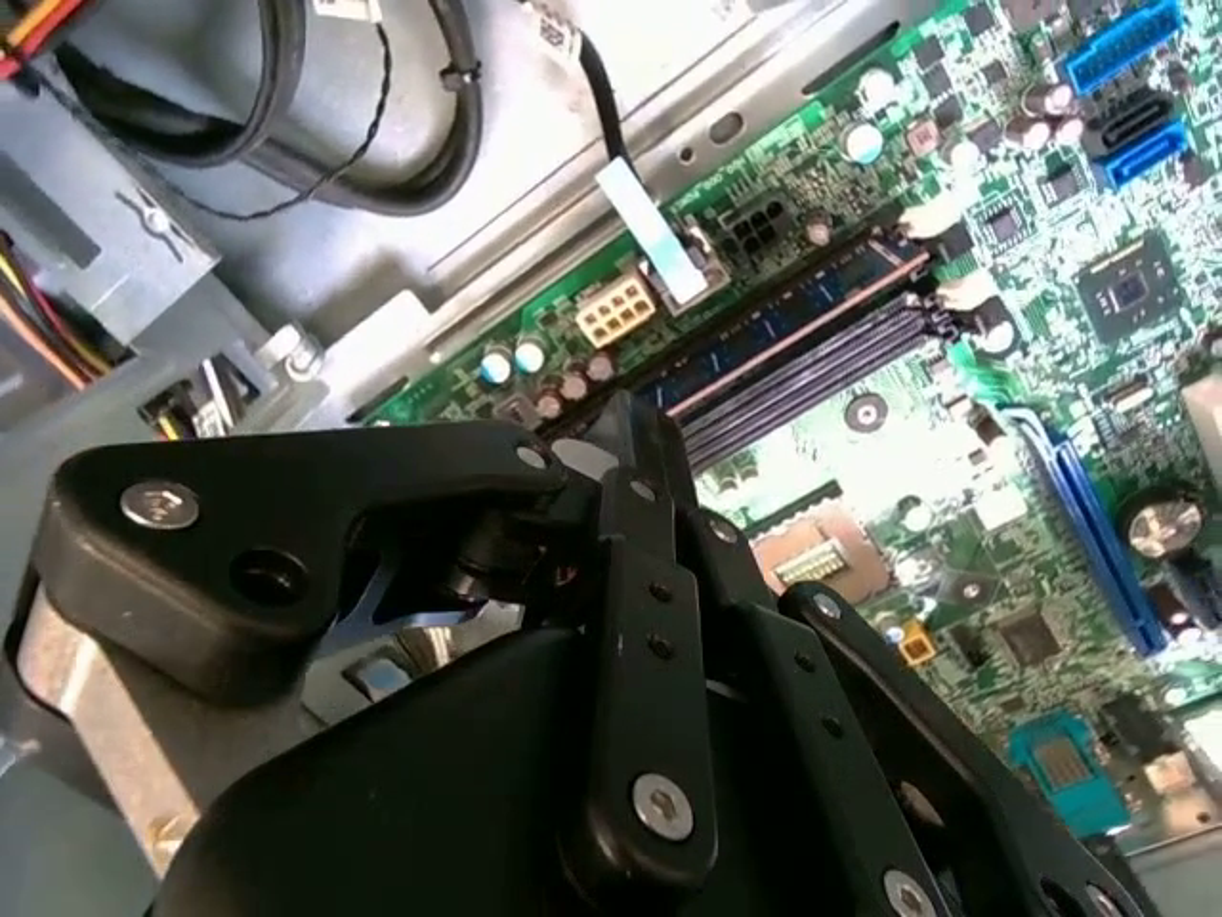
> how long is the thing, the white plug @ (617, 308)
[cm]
2.1 cm.
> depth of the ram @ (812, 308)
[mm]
174 mm.
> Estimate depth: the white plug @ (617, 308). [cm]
19.0 cm.
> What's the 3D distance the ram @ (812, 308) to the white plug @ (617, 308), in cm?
4.8 cm.
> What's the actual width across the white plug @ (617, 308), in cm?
1.3 cm.
